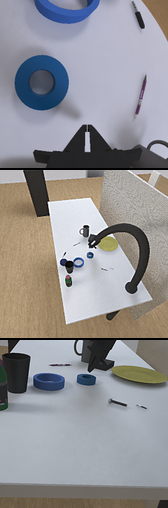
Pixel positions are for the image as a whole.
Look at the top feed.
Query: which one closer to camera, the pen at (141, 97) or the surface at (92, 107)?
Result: surface at (92, 107)
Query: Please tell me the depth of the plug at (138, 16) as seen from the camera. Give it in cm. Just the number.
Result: 19.2
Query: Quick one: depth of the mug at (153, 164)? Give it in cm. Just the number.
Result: 15.9
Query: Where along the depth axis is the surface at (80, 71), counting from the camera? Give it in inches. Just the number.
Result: 6.2
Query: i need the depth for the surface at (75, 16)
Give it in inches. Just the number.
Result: 4.9
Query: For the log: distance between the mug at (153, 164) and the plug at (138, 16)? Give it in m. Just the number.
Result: 0.318
